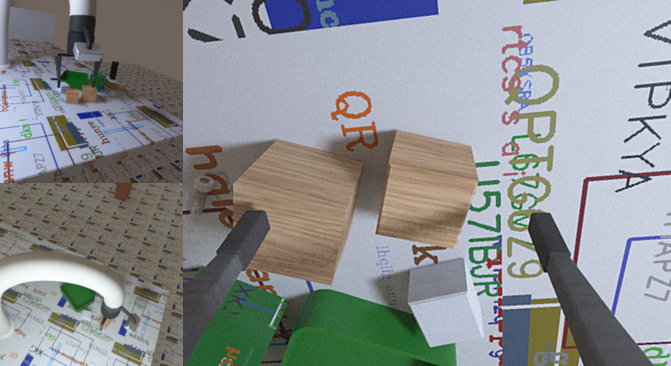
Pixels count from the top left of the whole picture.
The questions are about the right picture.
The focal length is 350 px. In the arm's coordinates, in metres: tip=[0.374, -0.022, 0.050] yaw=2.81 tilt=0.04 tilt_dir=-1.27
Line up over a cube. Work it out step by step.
Cube: at (427, 190)
Where the gripper would land: (402, 202)
Offset right in the image ≈ 0.011 m
Offset up in the image ≈ 0.006 m
Image right, in the arm's axes = (cos(yaw), sin(yaw)) = (cos(2.81), sin(2.81)) = (-0.946, 0.326)
Image up, in the arm's axes = (-sin(yaw), cos(yaw)) = (-0.326, -0.946)
Move = offset right × image right + offset up × image up = 0.011 × (-0.946, 0.326) + 0.006 × (-0.326, -0.946) = (-0.012, -0.002) m
Target = tip + move = (0.374, -0.022) + (-0.012, -0.002) = (0.362, -0.024) m
Distance to move = √((-0.012)² + (-0.002)²) = 0.012 m
Lined up already (within 0.02 m)? 0.012 < 0.02, so yes
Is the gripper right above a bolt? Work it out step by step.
Bolt: at (200, 194)
Where the gripper would land: (402, 202)
Offset right in the image ≈ -0.114 m
Offset up in the image ≈ -0.019 m, ignoring height (the point only appears above the landing spot because of the viewpoint)
Image right, in the arm's axes = (cos(yaw), sin(yaw)) = (cos(2.81), sin(2.81)) = (-0.946, 0.326)
Image up, in the arm's axes = (-sin(yaw), cos(yaw)) = (-0.326, -0.946)
Move = offset right × image right + offset up × image up = -0.114 × (-0.946, 0.326) + (-0.019) × (-0.326, -0.946) = (0.114, -0.019) m
Target = tip + move = (0.374, -0.022) + (0.114, -0.019) = (0.488, -0.041) m
Distance to move = √(0.114² + (-0.019)²) = 0.116 m
Lined up (within 0.02 m)? 0.116 ≥ 0.02, so no
